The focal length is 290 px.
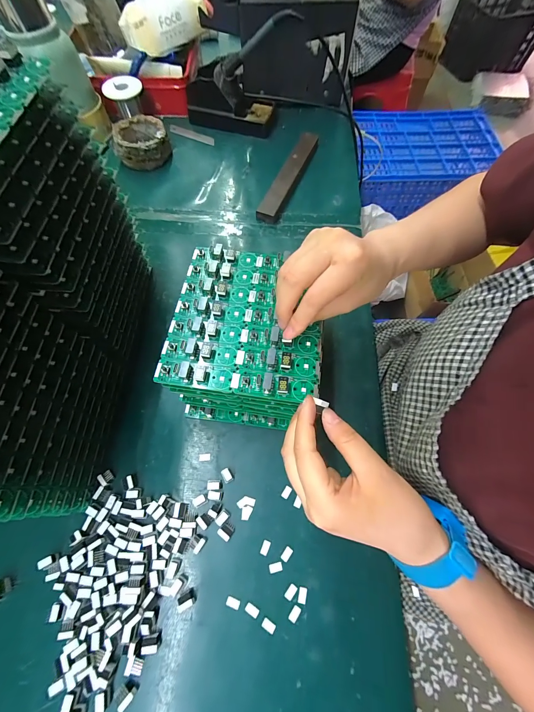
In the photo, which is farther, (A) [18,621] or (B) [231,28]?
(B) [231,28]

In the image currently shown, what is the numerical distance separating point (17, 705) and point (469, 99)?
2.98 metres

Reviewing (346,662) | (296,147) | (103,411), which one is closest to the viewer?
(346,662)

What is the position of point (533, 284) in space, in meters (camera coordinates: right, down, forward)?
(0.179, -0.048, 0.193)

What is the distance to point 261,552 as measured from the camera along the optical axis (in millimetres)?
270

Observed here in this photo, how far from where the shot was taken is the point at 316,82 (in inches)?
20.36

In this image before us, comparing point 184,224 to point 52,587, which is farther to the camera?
point 184,224

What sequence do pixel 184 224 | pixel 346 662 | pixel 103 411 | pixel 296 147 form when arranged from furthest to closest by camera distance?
pixel 296 147
pixel 184 224
pixel 103 411
pixel 346 662

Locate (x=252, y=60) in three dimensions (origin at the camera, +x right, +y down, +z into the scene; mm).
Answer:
(-24, -502, 488)

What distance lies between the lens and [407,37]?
0.98 meters

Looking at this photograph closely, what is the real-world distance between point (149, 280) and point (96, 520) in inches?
11.28

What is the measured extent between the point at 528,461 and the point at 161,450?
0.30 meters

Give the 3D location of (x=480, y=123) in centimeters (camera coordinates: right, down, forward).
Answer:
(77.6, -84.2, 104.3)

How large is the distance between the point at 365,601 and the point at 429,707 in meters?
0.85

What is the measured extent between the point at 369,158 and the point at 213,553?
1192 millimetres

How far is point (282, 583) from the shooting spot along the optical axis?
26.1 cm

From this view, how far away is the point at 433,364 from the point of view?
9.40 inches

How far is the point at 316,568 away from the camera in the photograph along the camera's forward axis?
0.868 ft

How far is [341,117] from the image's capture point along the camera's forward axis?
1.743 feet

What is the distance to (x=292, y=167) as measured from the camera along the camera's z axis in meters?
0.47

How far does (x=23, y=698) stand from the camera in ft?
0.76

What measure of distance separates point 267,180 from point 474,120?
3.686 feet

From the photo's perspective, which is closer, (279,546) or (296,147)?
(279,546)
